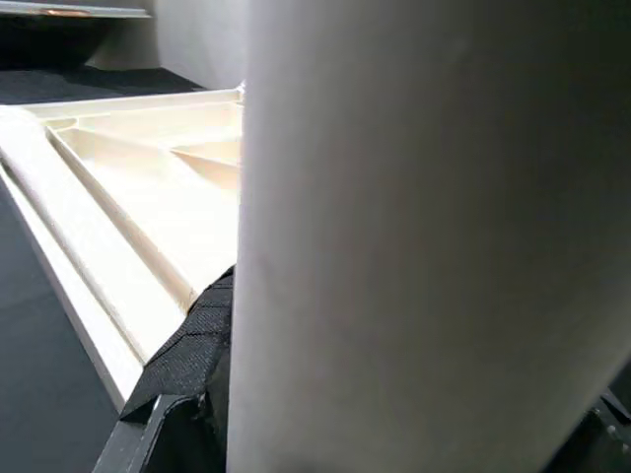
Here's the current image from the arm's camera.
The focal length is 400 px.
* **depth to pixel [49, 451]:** 18 centimetres
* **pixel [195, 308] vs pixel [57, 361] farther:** pixel [57, 361]
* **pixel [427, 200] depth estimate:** 4 centimetres
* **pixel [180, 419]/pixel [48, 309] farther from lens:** pixel [48, 309]
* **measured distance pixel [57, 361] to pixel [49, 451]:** 5 centimetres
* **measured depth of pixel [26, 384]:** 20 centimetres
